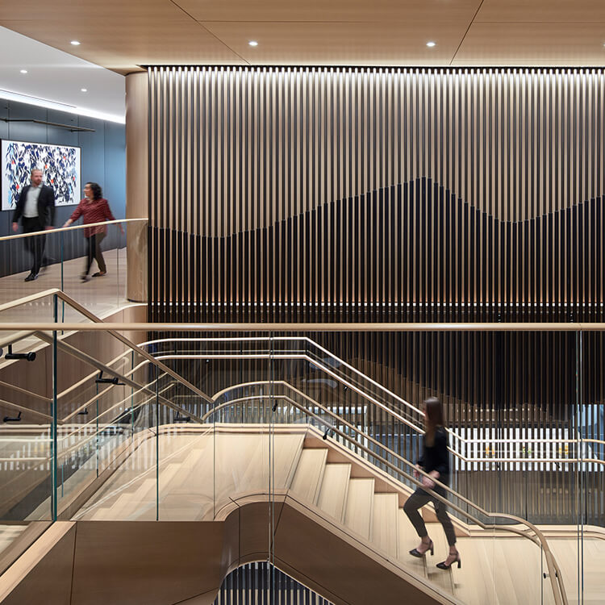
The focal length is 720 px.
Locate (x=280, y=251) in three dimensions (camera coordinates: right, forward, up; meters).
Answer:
(-0.29, 9.25, 0.66)

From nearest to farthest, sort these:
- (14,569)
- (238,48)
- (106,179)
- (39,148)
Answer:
(14,569) → (238,48) → (39,148) → (106,179)

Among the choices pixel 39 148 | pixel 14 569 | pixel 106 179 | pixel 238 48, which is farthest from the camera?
pixel 106 179

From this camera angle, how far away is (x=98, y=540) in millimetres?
3373

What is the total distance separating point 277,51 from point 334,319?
10.9ft

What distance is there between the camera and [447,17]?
6801 mm

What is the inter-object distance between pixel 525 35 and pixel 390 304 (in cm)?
350

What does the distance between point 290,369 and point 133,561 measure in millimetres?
1185

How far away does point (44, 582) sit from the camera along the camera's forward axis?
3.21 m

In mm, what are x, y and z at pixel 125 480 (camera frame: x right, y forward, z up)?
(-872, 3535, -876)

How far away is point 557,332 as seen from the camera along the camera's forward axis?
311 cm

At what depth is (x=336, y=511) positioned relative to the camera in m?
3.25

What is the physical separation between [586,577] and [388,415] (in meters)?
1.14

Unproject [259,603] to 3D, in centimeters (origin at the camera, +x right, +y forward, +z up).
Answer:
(-41, 680, -286)

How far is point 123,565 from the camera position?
3.39 meters

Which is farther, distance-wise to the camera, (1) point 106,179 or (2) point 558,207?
(1) point 106,179

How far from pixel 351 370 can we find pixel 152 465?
44.9 inches

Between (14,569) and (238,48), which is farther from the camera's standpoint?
(238,48)

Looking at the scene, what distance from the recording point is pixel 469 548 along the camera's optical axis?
3.16 m

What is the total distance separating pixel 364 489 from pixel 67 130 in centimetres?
1272

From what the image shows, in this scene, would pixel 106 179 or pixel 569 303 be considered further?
pixel 106 179

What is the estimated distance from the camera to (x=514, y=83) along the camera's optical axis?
8.92 meters

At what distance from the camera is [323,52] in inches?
322
